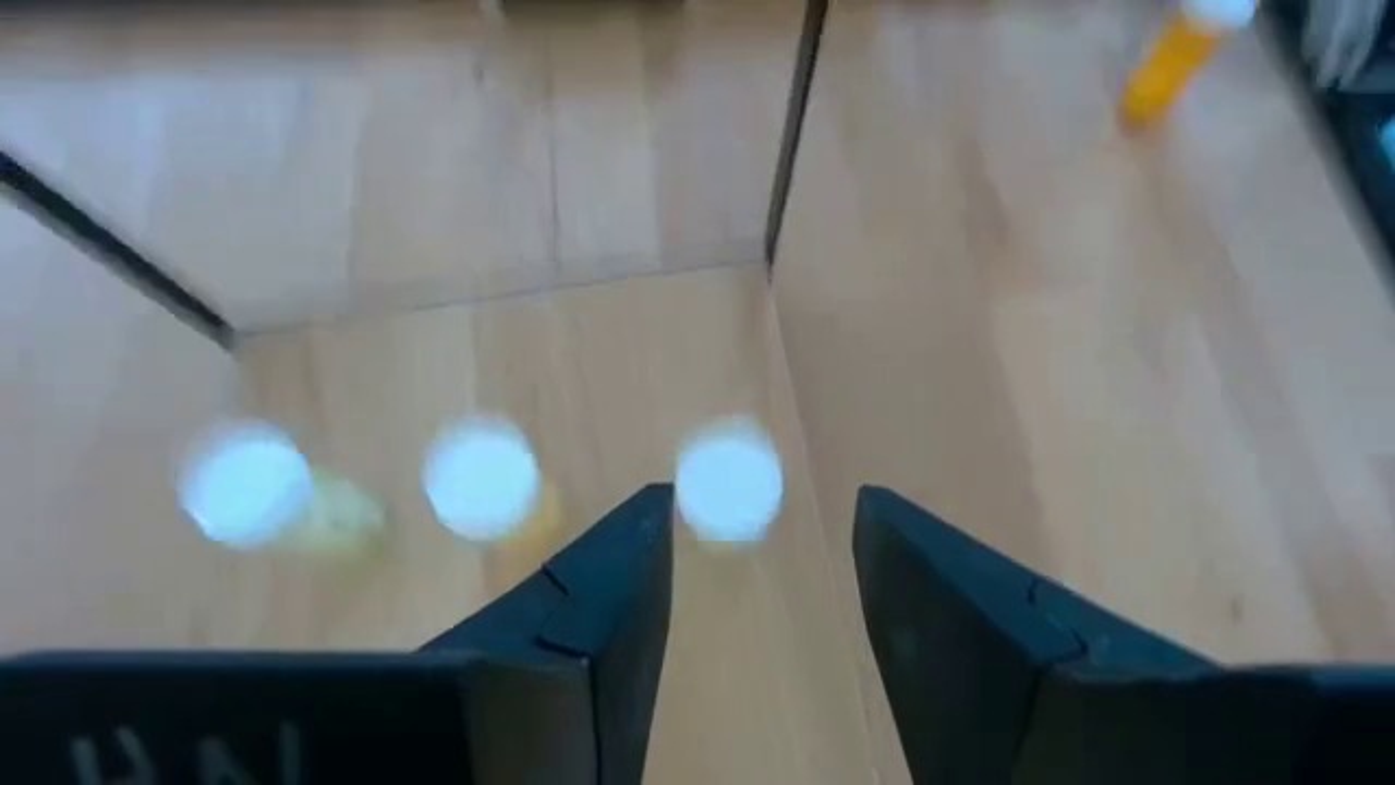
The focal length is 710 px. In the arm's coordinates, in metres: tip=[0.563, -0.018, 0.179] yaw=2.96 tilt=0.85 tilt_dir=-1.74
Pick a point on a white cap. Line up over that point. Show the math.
White cap: pixel (245, 480)
Where the gripper would land: (746, 654)
Offset right in the picture ≈ -0.127 m
Offset up in the picture ≈ 0.031 m
Picture right, in the arm's axes = (cos(yaw), sin(yaw)) = (cos(2.96), sin(2.96)) = (-0.984, 0.181)
Picture up, in the arm's axes = (-sin(yaw), cos(yaw)) = (-0.181, -0.984)
Move = offset right × picture right + offset up × picture up = -0.127 × (-0.984, 0.181) + 0.031 × (-0.181, -0.984) = (0.119, -0.053) m
Target = tip + move = (0.563, -0.018) + (0.119, -0.053) = (0.682, -0.071) m
Distance to move = √(0.119² + (-0.053)²) = 0.130 m
Lined up to begin with (within 0.02 m)? 0.130 ≥ 0.02, so no
